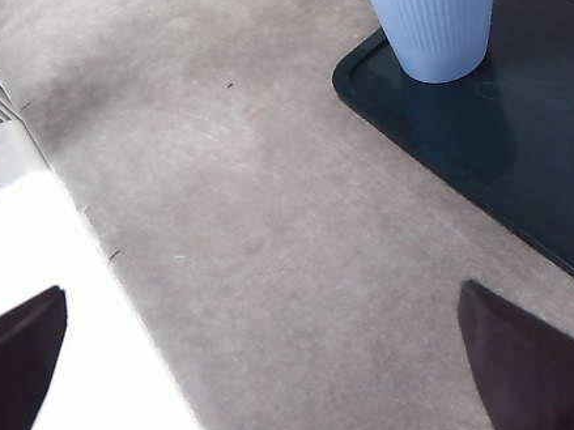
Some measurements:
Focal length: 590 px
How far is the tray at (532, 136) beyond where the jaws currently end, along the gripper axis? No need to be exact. about 22 centimeters
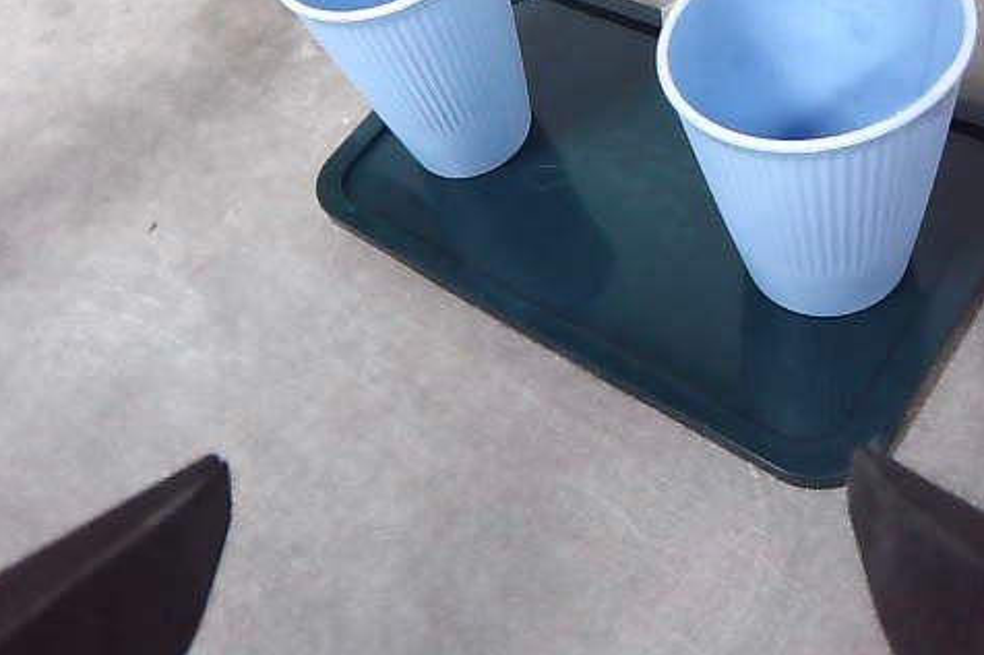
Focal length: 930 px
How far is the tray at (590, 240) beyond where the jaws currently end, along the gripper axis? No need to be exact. about 25 centimeters
